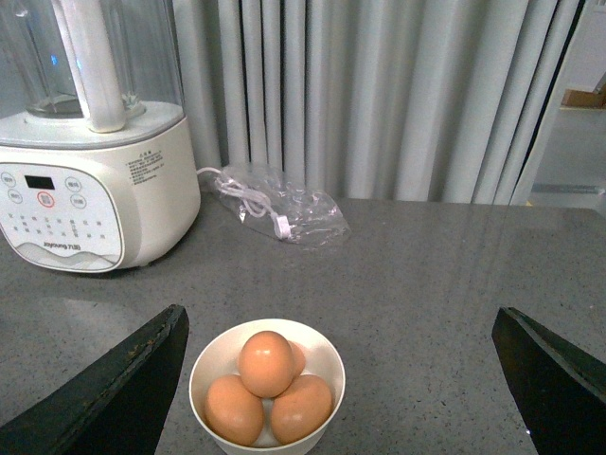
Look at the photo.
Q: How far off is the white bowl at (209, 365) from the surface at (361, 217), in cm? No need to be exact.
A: 37 cm
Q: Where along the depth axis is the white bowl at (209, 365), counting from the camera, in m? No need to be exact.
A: 0.30 m
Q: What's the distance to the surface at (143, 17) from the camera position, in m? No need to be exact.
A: 0.45 m
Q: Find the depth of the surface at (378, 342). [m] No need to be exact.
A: 0.38 m
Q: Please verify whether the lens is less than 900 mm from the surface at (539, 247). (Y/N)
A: Y
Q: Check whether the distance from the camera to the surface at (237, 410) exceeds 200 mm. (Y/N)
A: Y
